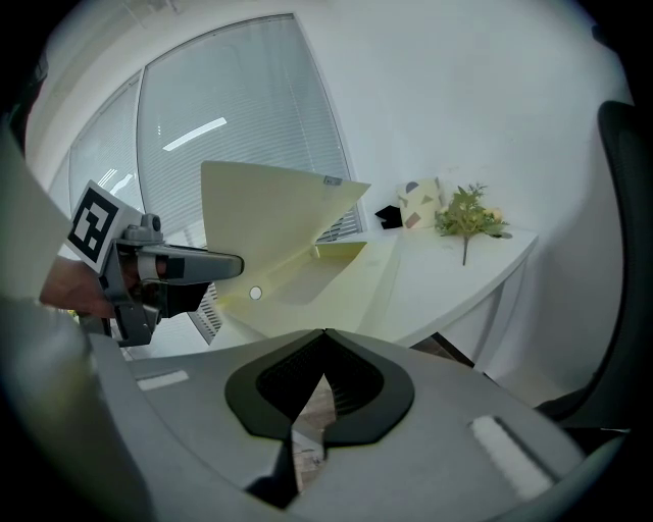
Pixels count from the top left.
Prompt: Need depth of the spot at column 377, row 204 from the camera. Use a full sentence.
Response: The range from the camera to the spot at column 377, row 204 is 71.3cm.

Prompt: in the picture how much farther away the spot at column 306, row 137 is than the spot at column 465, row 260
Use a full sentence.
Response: The depth of the spot at column 306, row 137 minus the depth of the spot at column 465, row 260 comes out to 36.8cm.

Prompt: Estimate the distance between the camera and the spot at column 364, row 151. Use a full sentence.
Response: The spot at column 364, row 151 is at a depth of 64.1cm.

